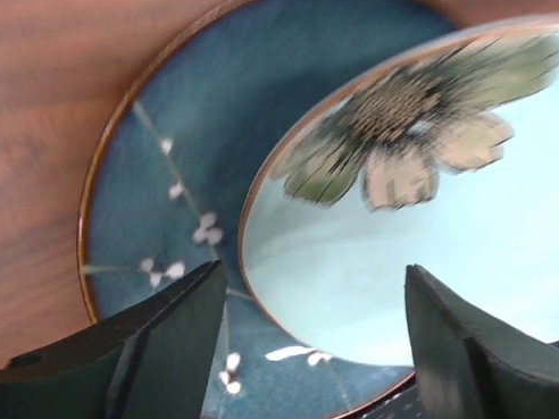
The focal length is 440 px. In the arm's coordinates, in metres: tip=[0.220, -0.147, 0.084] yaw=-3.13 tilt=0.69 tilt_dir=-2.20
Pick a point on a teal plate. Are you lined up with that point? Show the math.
Teal plate: at (188, 140)
Going straight down, the gripper lands at: (278, 233)
Error right in the picture: about -0.030 m
Error up in the picture: about 0.037 m
Picture right, in the arm's axes = (cos(yaw), sin(yaw)) = (cos(-3.13), sin(-3.13)) = (-1.000, -0.012)
Picture up, in the arm's axes = (-sin(yaw), cos(yaw)) = (0.012, -1.000)
Move = error right * picture right + error up * picture up = -0.030 * (-1.000, -0.012) + 0.037 * (0.012, -1.000) = (0.030, -0.037) m
Target = tip + move = (0.220, -0.147) + (0.030, -0.037) = (0.250, -0.184) m
Distance to move = sqrt(0.030^2 + (-0.037)^2) = 0.048 m
Lined up (within 0.02 m)? 0.048 >= 0.02, so no
